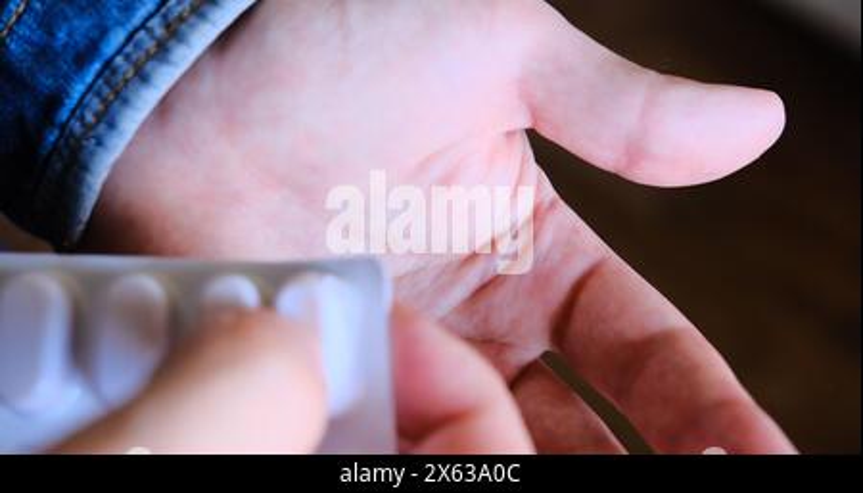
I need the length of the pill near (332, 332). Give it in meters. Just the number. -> 0.017
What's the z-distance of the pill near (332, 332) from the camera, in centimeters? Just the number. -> 19.1
